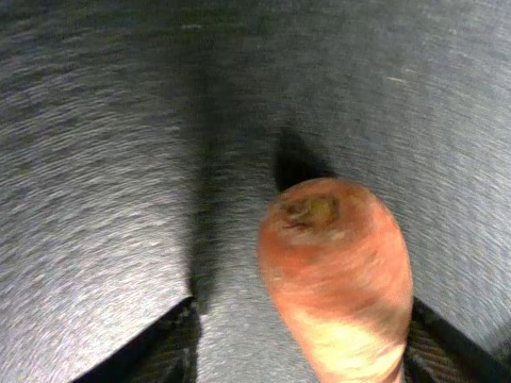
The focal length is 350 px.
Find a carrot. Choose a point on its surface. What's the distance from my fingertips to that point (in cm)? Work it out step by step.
Where the fingertips would meet: at (299, 314), depth ≈ 9.5 cm
Carrot: at (333, 251), depth ≈ 6.8 cm
Forward = object depth - fingertip depth = 6.8 - 9.5 = -2.7 cm
Right of the fingertips ≈ 0.7 cm
Down from the fingertips ≈ -2.2 cm
Total distance = √(forward² + right² + down²) = √((-2.7)² + 0.7² + (-2.2)²) = 3.6 cm
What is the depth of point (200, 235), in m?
0.086
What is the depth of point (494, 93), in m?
0.075
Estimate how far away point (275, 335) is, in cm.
11.0
